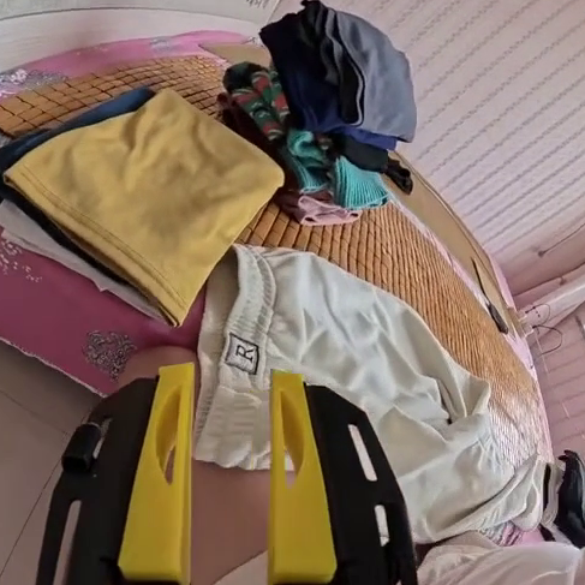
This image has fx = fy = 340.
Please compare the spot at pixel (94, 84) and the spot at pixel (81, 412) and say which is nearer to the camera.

Pretty sure it's the spot at pixel (94, 84).

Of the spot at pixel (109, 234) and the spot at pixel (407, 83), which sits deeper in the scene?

The spot at pixel (407, 83) is the farther one.

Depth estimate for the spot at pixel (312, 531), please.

It's roughly 0.060 metres from the lens.

